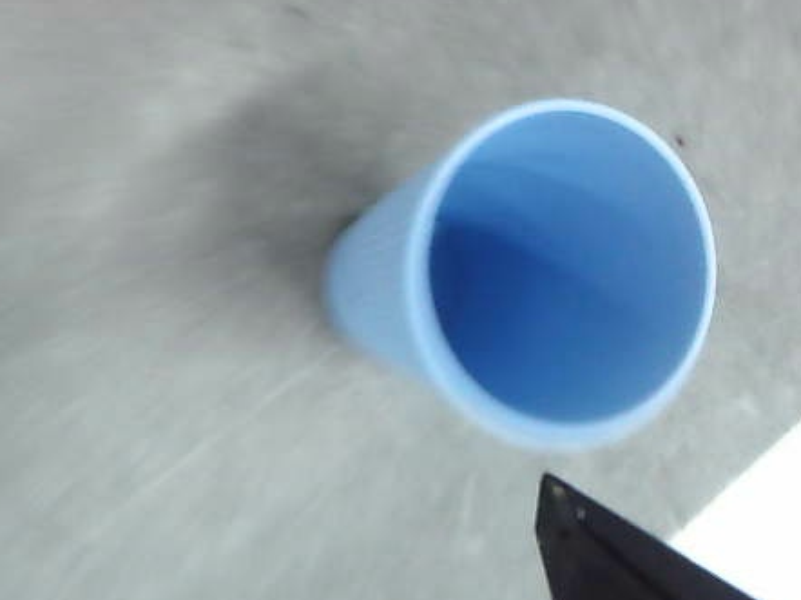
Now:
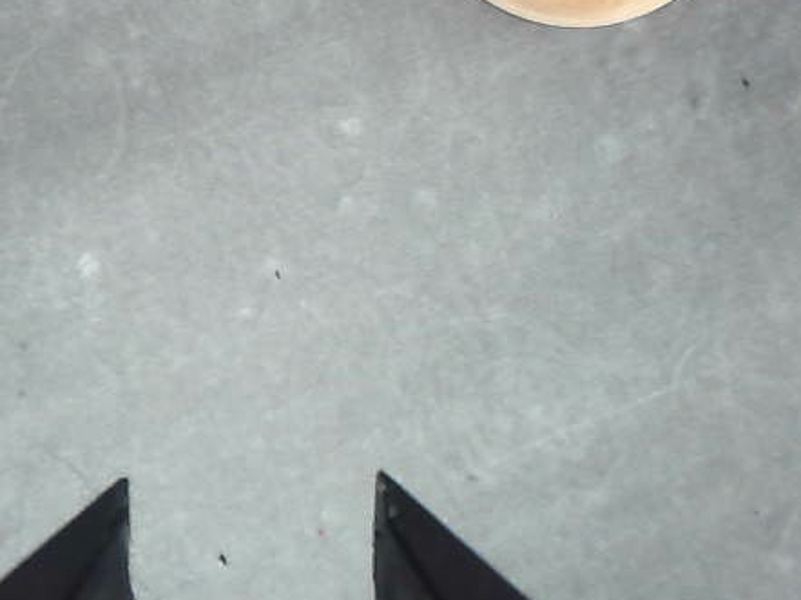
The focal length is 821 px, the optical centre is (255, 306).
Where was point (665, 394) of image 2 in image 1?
[294, 390]
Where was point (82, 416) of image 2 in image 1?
out of view
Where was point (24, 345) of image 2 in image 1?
out of view
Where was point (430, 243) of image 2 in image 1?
out of view
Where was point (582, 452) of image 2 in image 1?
[213, 485]
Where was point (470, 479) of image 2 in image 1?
[81, 559]
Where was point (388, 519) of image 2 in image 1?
on the gripper
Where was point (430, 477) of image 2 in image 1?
[28, 572]
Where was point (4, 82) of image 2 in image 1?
out of view
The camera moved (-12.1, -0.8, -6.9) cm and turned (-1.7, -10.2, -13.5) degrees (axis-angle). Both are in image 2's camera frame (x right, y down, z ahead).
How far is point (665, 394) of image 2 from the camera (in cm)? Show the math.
In image 1: (294, 390)
Lens distortion: small
Without the rotation = (294, 390) rotated by (1.7, 10.2, 13.5) degrees = (423, 392)
Parallax in x = 423 - 665 = -242 px
Pixels from centre = 423 - 255 = 168 px
Depth = (focal length × move right - pixels from centre × move ahead) / parallax = (821 × (-12.1) - 168 × (-6.9)) / (-242) = (-9934.1 - (-1159.2)) / (-242) = -8774.9 / (-242) = 36.3 cm
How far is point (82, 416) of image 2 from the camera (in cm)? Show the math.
In image 1: out of view, so can't triangulate
Depth ≈ 35.1 cm
